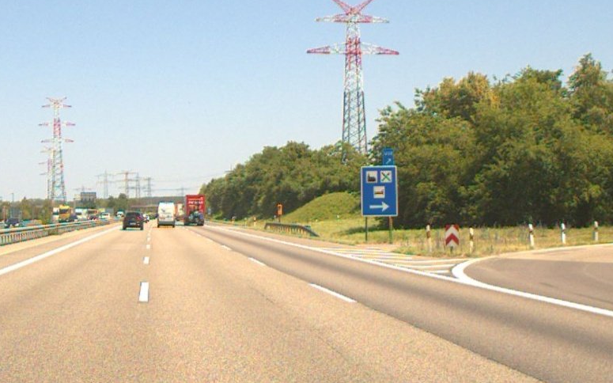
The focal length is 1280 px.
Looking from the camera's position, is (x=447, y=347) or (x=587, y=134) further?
(x=587, y=134)

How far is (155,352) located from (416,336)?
152 inches

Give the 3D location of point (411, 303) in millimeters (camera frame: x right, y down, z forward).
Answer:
(1801, 1850, 22287)

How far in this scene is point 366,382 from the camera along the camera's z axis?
1173 cm

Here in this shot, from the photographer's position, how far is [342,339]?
15737mm

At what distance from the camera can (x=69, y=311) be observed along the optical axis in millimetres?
19176

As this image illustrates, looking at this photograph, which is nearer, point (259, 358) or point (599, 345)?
point (259, 358)

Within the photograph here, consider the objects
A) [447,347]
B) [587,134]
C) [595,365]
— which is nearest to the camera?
[595,365]

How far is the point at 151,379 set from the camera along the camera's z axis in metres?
11.6

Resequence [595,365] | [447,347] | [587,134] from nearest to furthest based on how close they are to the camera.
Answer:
[595,365]
[447,347]
[587,134]

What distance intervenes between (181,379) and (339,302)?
1073 centimetres

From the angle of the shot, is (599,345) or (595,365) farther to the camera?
(599,345)

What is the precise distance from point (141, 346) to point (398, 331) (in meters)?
3.93

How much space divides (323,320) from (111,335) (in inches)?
154

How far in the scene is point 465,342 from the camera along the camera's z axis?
51.1 feet

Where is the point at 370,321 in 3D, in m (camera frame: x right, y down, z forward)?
(0.90, 1.76, 18.25)

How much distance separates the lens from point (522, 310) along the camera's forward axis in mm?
21123

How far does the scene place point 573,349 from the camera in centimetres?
1502

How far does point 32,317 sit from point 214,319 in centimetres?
265

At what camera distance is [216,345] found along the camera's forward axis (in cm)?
1472

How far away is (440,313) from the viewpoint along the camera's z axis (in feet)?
66.3

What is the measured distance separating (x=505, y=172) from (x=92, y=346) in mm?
67422

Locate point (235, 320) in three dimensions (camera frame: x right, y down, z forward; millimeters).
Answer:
(-1016, 1746, 18055)
